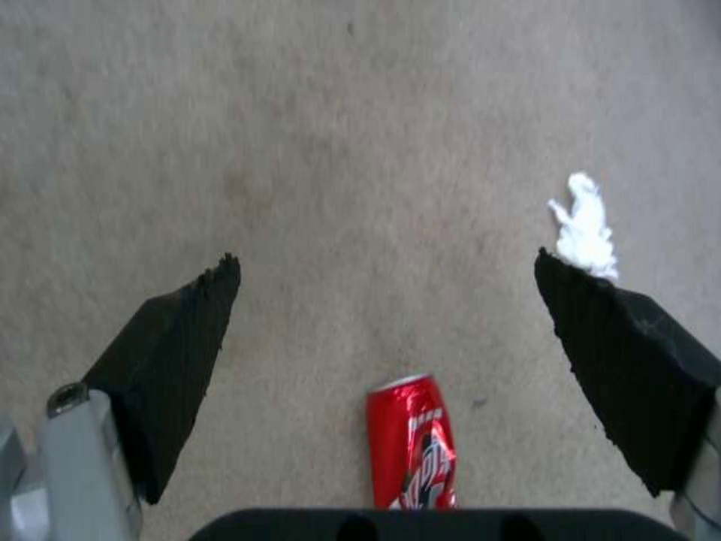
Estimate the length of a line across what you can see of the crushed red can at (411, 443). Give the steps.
Actual size ≈ 6.0 cm
Endpoints: (370, 448), (453, 440)
Size in pixels = √((453 − 370)² + (448 − 440)²) = 83 px
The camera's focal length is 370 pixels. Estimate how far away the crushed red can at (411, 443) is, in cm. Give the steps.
Depth = focal length × actual size / size in pixels = 370 × 6.0 / 83 = 26.7 cm
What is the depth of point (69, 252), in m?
0.232
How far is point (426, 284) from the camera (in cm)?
33.5
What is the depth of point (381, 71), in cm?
37.5
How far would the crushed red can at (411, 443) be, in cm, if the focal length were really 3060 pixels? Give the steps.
Depth = focal length × actual size / size in pixels = 3060 × 6.0 / 83 = 221.2 cm
